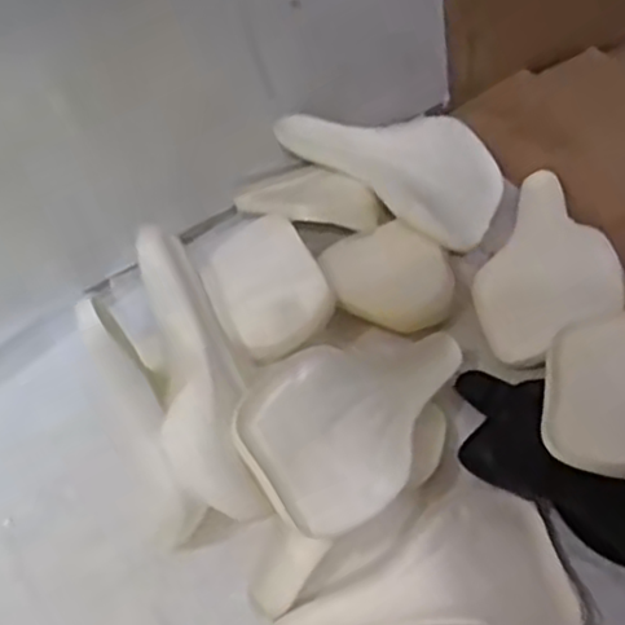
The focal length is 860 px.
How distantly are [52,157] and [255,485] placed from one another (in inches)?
12.81

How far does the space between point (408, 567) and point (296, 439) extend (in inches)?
5.19

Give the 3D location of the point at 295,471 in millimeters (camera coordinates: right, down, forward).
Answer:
(-12, 125, 660)

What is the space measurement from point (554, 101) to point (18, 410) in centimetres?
64.9

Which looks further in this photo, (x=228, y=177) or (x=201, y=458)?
(x=228, y=177)

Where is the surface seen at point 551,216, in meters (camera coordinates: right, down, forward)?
(0.230, -0.090, 0.814)

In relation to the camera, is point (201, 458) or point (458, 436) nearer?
point (201, 458)

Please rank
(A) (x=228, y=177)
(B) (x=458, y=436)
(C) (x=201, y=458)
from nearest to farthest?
(C) (x=201, y=458) → (B) (x=458, y=436) → (A) (x=228, y=177)

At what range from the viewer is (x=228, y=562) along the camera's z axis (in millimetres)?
671

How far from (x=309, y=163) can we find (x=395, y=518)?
37.9cm

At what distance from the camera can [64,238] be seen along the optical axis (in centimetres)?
80.4

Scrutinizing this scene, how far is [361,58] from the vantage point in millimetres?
895

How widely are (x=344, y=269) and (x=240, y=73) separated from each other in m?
0.198

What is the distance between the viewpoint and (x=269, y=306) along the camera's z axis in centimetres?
78.8

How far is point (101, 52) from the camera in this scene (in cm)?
73.4

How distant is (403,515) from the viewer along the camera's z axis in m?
0.659

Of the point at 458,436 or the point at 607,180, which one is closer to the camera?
the point at 458,436

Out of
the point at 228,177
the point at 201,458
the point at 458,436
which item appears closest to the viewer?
the point at 201,458

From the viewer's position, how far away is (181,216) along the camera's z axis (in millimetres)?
849

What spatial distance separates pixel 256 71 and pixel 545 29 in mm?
618

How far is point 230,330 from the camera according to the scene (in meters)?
0.794

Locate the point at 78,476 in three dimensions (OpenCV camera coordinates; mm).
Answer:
(-199, 145, 758)

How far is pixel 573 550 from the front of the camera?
0.626 m
